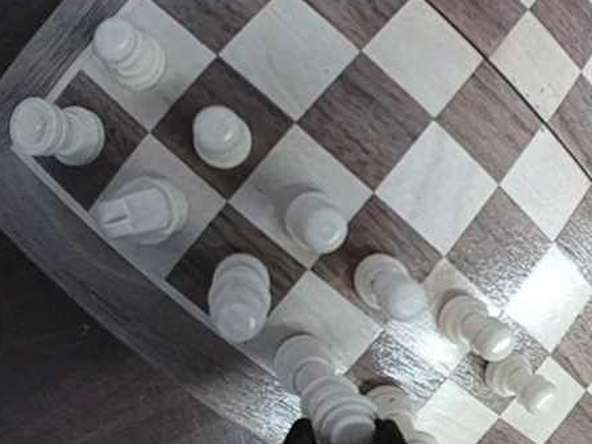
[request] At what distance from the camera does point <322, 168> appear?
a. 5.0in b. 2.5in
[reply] a
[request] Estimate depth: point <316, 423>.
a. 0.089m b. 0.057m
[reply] a
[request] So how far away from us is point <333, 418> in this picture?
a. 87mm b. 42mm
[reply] a
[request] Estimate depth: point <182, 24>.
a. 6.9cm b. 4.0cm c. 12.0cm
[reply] c
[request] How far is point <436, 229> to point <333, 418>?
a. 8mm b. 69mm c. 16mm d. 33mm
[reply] b
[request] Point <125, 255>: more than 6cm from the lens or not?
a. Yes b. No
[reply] a
